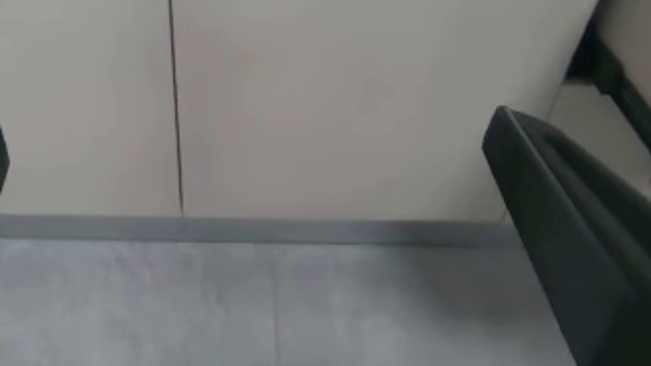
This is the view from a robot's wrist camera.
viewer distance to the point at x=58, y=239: 38 in.
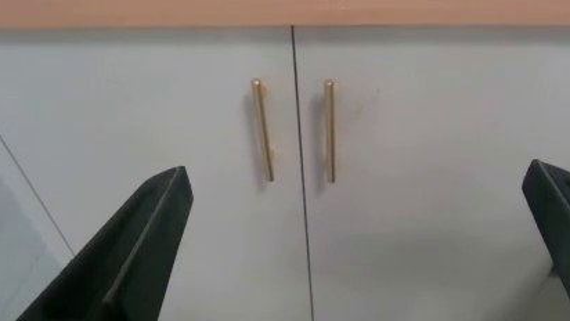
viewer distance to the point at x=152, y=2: 21 in.
